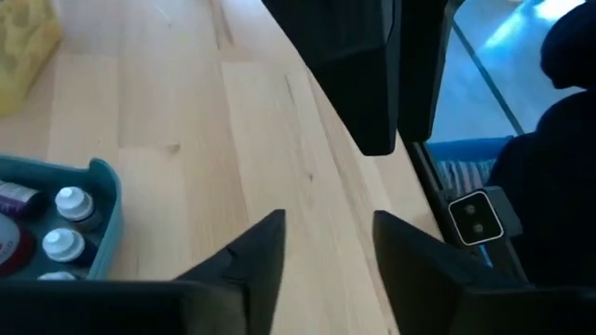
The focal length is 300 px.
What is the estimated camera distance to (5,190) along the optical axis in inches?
7.47

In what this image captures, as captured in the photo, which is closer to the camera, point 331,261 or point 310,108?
point 331,261

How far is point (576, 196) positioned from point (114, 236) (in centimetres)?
70.2

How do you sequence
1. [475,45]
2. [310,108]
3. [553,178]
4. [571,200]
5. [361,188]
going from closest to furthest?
[361,188] < [310,108] < [571,200] < [553,178] < [475,45]

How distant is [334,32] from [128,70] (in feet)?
0.852

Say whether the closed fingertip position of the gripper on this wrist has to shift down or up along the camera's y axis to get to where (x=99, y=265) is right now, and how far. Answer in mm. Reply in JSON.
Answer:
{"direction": "down", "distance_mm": 34}

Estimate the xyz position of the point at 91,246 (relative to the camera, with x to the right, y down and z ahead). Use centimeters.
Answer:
(-13.1, 4.7, 18.7)

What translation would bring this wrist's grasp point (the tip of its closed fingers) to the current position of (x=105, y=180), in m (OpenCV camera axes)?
(-0.130, -0.013, 0.074)

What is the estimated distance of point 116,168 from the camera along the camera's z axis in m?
0.237

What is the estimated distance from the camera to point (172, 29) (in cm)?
32.0

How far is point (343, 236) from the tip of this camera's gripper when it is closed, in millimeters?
166

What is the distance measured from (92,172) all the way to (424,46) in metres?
0.198

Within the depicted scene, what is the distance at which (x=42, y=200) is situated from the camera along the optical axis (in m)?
0.198

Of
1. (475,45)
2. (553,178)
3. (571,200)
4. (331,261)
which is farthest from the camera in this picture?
(475,45)

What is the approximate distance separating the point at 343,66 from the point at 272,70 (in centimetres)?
25.6

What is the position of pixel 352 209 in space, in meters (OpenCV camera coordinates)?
(0.048, 0.037, 0.284)

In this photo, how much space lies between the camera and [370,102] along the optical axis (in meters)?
0.098

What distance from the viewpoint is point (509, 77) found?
2.029 metres

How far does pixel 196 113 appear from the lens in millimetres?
280

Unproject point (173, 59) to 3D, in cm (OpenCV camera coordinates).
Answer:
(-12.8, -11.3, 30.2)

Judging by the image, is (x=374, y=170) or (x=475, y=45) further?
(x=475, y=45)

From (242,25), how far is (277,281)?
1.117 ft

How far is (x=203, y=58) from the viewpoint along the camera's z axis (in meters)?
0.314

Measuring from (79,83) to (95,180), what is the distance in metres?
0.127

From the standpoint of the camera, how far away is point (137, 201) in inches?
9.08

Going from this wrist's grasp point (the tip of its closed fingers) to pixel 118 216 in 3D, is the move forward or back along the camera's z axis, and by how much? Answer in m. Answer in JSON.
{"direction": "forward", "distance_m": 0.079}

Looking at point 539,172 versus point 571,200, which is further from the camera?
point 539,172
